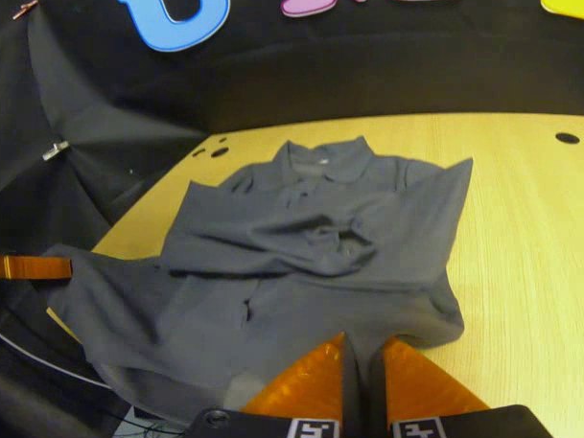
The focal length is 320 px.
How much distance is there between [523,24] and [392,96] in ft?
1.177

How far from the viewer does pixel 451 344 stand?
23.9cm

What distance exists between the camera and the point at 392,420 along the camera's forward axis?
71 mm

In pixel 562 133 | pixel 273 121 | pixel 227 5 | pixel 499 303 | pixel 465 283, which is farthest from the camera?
pixel 273 121

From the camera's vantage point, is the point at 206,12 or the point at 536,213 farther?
the point at 206,12

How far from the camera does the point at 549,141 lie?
0.427 meters

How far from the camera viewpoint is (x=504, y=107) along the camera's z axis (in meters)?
0.542

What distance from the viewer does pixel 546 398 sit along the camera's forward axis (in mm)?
151

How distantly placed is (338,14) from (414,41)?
0.543ft

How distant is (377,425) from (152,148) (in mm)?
1044

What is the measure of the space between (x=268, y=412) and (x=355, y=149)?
1.794 feet

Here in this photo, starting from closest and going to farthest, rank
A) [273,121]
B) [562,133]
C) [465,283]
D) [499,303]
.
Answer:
1. [499,303]
2. [465,283]
3. [562,133]
4. [273,121]

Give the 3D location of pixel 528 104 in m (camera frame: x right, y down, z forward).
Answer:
(0.531, -0.301, 0.506)

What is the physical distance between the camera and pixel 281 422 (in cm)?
7.0

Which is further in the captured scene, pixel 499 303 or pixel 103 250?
pixel 103 250

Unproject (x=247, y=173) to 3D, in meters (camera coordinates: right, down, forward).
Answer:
(-0.087, -0.097, 0.587)

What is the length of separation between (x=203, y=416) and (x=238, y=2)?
72.9cm

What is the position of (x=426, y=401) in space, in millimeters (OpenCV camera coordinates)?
(40, 69, 78)

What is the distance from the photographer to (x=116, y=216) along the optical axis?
100.4 centimetres

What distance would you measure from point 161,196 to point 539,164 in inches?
31.43

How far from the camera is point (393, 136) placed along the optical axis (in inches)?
23.82

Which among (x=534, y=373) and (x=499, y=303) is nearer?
(x=534, y=373)

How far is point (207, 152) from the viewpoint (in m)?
0.847
